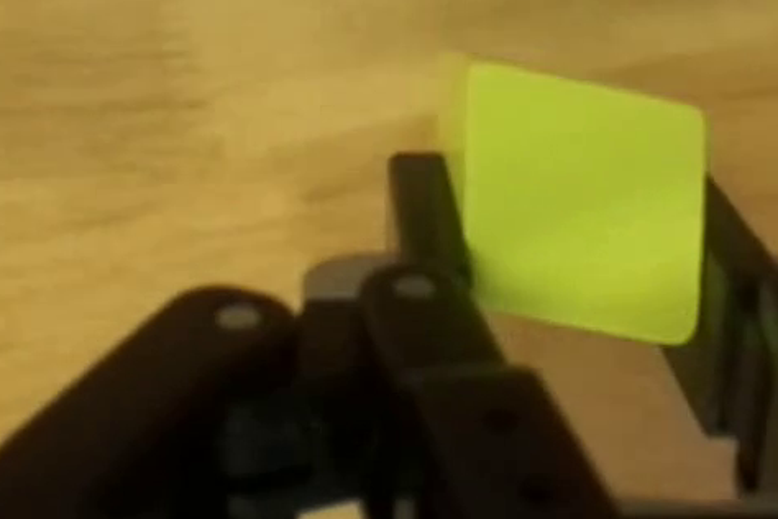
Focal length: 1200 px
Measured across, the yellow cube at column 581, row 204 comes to 3.1 cm.
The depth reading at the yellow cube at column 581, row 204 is 14.6 cm.
